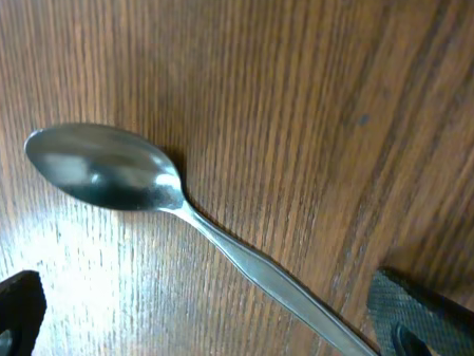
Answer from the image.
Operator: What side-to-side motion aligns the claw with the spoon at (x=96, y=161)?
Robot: 2.8 cm to the left.
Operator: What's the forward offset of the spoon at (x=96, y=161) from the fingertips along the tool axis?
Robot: 1.0 cm.
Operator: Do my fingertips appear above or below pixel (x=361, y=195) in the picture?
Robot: Below.
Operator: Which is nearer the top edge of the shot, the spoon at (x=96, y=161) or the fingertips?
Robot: The spoon at (x=96, y=161).
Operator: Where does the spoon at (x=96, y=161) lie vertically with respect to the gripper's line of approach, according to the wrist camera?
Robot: 3.4 cm up.
